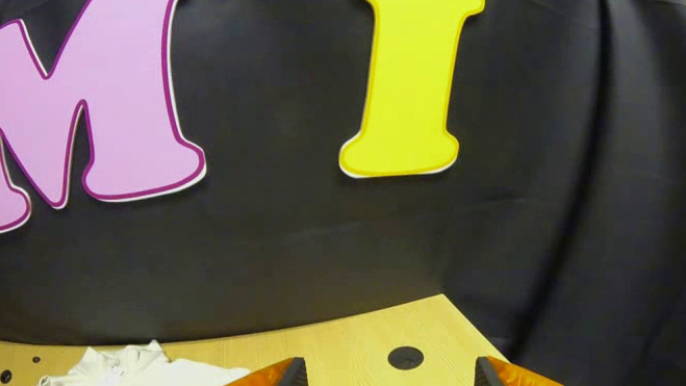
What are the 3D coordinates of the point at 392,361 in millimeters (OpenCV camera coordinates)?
(66, 272, 415)

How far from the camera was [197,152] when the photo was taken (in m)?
0.335

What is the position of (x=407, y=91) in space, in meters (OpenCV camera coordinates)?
(0.072, -0.135, 0.365)

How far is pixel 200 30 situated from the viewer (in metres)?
0.284

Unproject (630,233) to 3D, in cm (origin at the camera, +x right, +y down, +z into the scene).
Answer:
(46.4, 6.4, 39.0)

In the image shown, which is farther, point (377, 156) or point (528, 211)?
point (528, 211)

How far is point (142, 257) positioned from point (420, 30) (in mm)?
463

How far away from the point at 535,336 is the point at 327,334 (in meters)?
0.425

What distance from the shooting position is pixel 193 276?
408 mm

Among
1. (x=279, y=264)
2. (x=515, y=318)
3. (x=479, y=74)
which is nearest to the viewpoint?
(x=479, y=74)

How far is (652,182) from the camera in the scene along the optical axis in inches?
13.93

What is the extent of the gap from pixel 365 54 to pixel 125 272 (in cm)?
43.4

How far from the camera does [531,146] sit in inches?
17.30

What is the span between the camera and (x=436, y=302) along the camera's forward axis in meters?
0.532

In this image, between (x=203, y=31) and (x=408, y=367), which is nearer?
(x=203, y=31)

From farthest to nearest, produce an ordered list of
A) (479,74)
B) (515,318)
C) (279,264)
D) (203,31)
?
(515,318)
(279,264)
(479,74)
(203,31)

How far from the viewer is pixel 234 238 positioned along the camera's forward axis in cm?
39.7

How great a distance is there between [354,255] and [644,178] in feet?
1.581

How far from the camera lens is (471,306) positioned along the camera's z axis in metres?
0.574

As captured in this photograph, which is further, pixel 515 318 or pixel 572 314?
pixel 515 318

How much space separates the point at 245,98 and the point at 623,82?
550 mm

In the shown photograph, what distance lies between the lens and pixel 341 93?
350 mm

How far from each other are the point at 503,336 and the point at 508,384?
2.106ft
